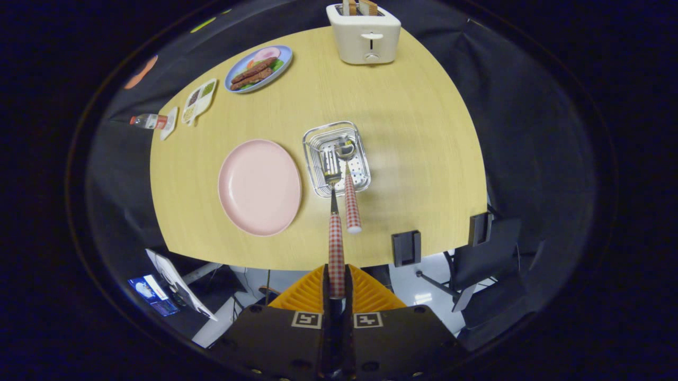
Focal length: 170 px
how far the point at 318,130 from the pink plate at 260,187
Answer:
about 17.2 cm
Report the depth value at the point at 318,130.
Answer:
about 30.5 cm
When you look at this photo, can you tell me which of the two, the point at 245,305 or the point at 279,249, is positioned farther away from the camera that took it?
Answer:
the point at 245,305
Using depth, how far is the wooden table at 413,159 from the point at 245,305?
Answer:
about 242.8 cm
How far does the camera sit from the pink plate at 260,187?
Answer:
about 31.6 cm
